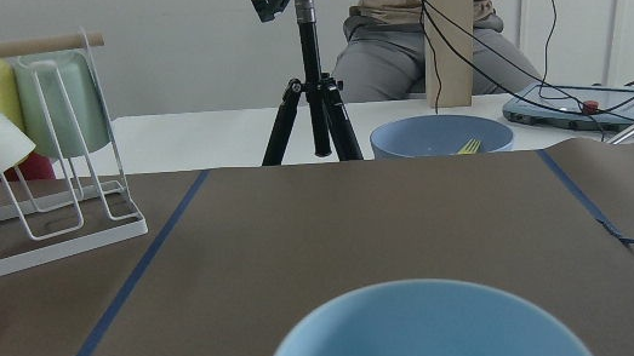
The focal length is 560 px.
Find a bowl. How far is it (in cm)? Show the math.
Location: (434, 135)
Edge pixels: (370, 139), (511, 131)
Size in the image = sqrt((511 - 370)**2 + (139 - 131)**2) = 141 px
Real size ~ 19.6 cm
Distance from the camera = focal length * real size / size in the image = 560 * 19.6 / 141 = 77.8 cm
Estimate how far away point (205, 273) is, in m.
0.457
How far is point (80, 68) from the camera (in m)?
0.496
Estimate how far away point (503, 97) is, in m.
1.293
